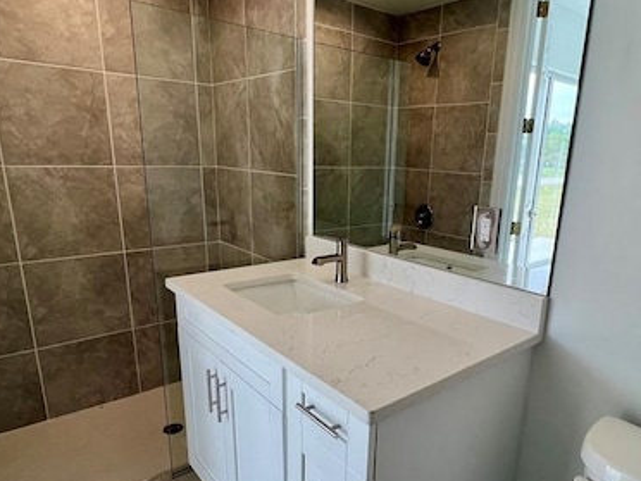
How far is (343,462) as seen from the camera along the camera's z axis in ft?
3.09

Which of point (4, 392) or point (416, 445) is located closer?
point (416, 445)

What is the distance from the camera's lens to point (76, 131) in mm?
2233

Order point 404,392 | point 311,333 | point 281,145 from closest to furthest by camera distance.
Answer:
point 404,392 → point 311,333 → point 281,145

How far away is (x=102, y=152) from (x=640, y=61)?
7.19ft

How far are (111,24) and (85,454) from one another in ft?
6.41

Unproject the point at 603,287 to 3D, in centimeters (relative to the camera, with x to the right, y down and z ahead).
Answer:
(70, 11, 103)

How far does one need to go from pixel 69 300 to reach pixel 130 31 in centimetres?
133

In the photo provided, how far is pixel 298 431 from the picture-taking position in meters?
1.09

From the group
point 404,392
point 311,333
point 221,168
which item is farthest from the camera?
point 221,168

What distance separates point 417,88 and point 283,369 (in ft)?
3.35

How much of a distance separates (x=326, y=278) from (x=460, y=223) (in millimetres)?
591

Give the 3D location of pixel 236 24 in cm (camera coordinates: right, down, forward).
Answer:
(-38, -101, 227)

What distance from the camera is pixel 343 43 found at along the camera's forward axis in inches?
69.9

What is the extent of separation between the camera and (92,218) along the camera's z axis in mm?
2323

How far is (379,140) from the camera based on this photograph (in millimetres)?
1712

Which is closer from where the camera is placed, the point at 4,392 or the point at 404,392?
the point at 404,392

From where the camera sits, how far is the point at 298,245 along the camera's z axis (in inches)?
81.8

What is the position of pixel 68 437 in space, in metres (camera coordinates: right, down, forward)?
(-1.18, 0.94, 2.22)

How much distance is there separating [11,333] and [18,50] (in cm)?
124

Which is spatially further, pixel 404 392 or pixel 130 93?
pixel 130 93

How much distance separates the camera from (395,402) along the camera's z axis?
2.79 feet

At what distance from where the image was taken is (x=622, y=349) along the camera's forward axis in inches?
39.5
